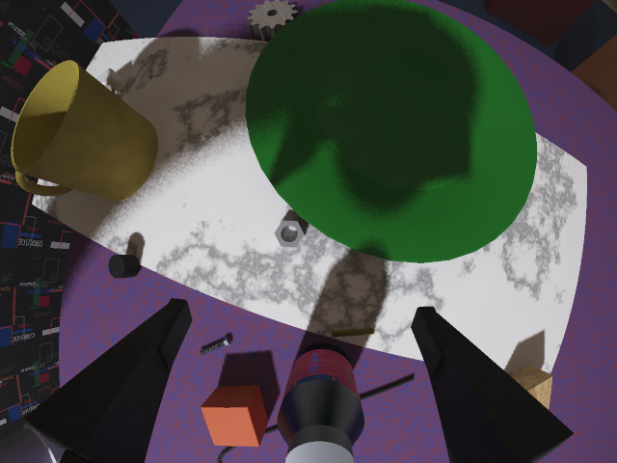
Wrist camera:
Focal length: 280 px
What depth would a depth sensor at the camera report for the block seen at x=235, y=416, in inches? Approx. 6.5 inches
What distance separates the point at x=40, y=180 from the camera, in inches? Approx. 9.3 inches
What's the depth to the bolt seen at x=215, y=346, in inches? Approx. 8.1 inches
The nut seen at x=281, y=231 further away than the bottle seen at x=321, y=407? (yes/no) Yes
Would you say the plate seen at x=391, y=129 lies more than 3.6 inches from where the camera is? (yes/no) Yes
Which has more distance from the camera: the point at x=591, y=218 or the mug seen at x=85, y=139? The point at x=591, y=218
